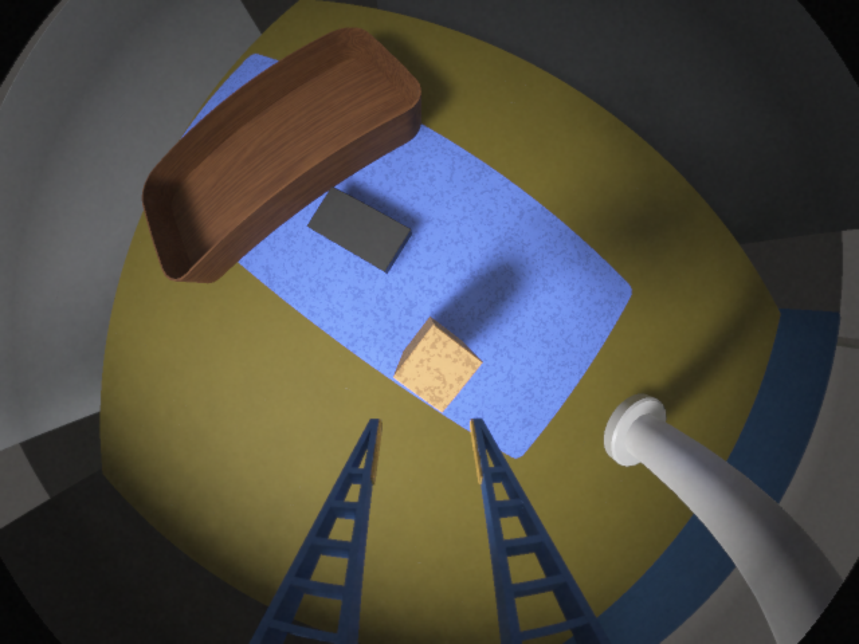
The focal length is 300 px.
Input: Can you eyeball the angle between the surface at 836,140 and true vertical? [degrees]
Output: 0
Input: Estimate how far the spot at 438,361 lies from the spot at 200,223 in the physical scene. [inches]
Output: 12.6
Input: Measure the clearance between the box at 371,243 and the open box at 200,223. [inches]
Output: 0.4
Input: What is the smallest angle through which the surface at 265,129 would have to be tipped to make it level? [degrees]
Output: 0
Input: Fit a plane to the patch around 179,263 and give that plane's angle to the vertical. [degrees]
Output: 0
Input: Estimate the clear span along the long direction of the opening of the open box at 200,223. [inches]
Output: 12.1
